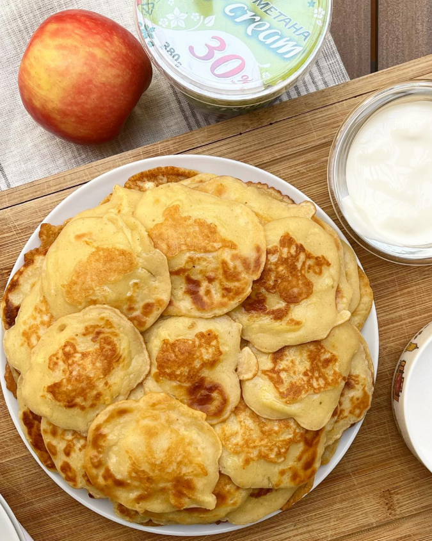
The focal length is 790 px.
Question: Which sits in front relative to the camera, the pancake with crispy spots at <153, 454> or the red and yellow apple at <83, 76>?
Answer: pancake with crispy spots

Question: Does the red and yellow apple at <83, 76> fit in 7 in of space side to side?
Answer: Yes.

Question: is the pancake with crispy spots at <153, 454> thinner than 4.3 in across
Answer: Yes.

